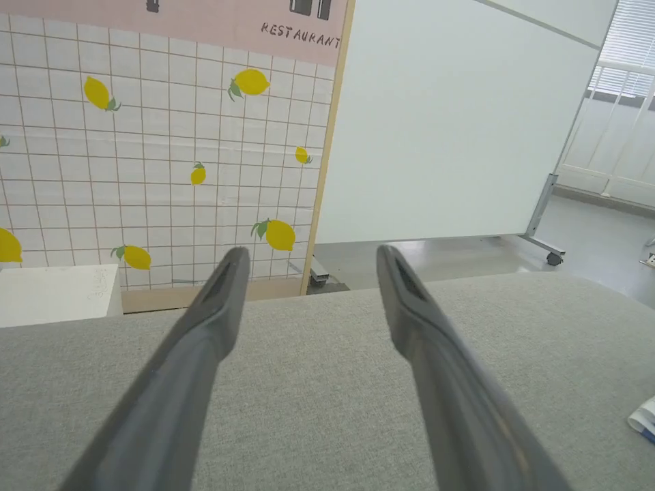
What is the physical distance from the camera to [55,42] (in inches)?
19.25

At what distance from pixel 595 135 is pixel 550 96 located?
1.930 meters

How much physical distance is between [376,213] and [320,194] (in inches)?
15.74

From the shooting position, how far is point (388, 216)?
121.8 cm

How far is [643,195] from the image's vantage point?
2626 mm

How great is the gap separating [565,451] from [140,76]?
2.459 ft

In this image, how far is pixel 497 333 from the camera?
1.178ft

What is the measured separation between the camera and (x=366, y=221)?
1183 millimetres

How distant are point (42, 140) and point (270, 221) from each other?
47.8 centimetres

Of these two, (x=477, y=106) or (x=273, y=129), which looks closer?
(x=273, y=129)

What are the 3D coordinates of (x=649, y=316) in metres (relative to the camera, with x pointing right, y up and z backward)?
(0.436, -0.096, -0.474)

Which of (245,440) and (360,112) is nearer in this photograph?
(245,440)

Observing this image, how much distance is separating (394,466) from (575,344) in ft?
0.887

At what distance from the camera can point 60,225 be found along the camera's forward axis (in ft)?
2.026

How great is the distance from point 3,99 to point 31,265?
32.6 centimetres

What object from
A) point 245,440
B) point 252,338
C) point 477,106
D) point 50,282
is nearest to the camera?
point 245,440

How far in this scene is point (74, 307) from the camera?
1.843 ft

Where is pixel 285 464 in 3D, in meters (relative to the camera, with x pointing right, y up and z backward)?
(-0.024, -0.125, -0.190)

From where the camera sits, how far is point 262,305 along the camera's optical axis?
34.3cm

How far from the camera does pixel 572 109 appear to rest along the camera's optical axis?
137.1 centimetres

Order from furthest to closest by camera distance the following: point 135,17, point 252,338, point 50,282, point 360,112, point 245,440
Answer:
1. point 360,112
2. point 50,282
3. point 135,17
4. point 252,338
5. point 245,440

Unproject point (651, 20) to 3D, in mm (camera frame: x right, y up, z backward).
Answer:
(2240, 1550, -2288)

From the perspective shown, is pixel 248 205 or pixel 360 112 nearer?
pixel 248 205
